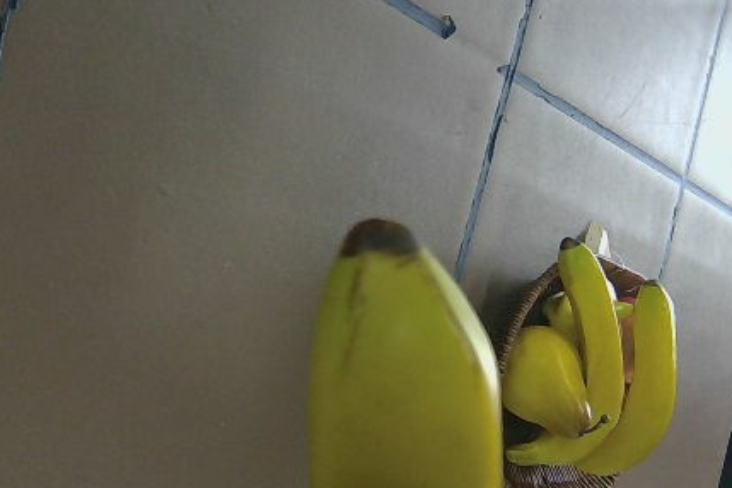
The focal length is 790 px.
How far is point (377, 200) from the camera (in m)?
0.553
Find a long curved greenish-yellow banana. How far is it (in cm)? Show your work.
Position in the image: (406, 471)
Opposite edges: (311, 392), (499, 392)
Span in the image = 499 - 311 = 188 px
True span: about 3.1 cm
Depth = focal length * true span / span in the image = 790 * 3.1 / 188 = 13.0 cm
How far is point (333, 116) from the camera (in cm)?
51.1
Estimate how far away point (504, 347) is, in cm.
63.9
